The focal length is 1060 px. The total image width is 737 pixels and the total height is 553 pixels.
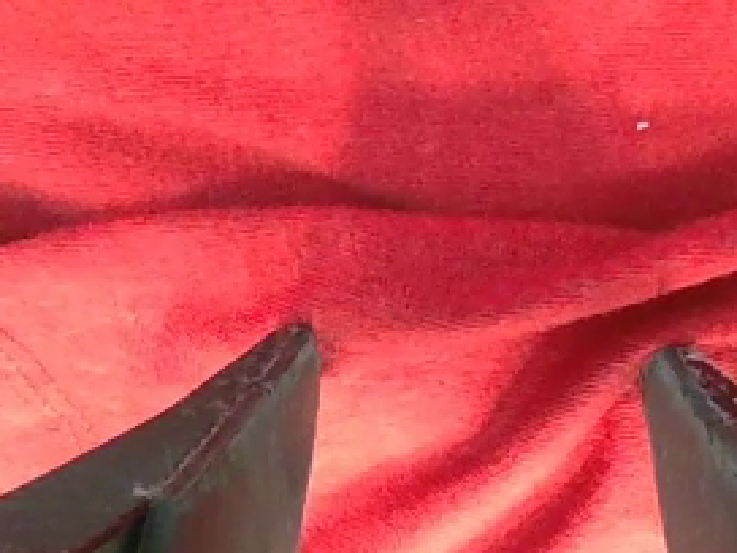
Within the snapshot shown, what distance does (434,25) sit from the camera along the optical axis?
5.09 inches

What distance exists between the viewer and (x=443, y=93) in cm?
13.6

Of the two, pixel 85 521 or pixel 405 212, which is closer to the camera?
pixel 85 521

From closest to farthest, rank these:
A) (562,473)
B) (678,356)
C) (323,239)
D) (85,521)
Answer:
(85,521), (678,356), (323,239), (562,473)

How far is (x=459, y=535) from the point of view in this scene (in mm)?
190

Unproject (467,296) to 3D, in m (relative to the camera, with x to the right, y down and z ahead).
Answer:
(0.014, 0.003, 0.152)

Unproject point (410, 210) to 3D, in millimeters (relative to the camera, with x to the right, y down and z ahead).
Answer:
(6, -10, 151)

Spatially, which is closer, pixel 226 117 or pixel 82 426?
pixel 226 117

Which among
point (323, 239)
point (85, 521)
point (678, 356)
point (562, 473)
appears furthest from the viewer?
point (562, 473)

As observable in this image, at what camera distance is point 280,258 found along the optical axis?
6.15 inches

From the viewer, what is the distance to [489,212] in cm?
14.9

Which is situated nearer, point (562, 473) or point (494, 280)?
point (494, 280)

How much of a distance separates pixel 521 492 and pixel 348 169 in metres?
0.067

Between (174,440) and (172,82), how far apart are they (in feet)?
0.196

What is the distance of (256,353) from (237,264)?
2.9 centimetres

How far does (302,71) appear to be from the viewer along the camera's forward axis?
13.9cm

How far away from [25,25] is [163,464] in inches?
2.90

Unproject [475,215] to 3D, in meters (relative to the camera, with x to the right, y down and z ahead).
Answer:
(0.015, -0.009, 0.149)

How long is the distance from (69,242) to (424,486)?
72 millimetres

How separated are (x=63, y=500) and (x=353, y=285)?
0.073 m

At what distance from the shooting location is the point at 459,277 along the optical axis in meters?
0.151

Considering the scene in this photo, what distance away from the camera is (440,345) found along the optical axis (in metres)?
0.159

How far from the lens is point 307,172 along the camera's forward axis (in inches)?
5.90
